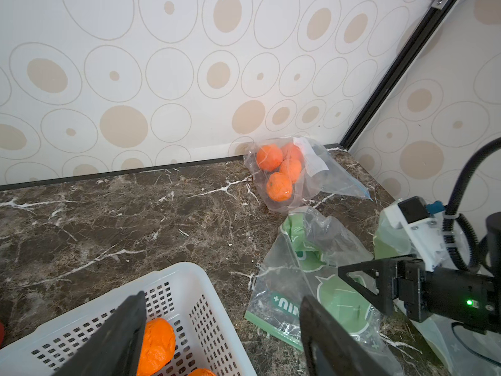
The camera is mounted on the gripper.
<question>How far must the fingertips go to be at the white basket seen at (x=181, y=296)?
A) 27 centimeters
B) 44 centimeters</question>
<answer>A</answer>
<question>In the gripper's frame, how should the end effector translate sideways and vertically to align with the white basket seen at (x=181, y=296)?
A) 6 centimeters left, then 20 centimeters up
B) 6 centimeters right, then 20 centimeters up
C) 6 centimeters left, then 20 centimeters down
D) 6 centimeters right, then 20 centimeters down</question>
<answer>C</answer>
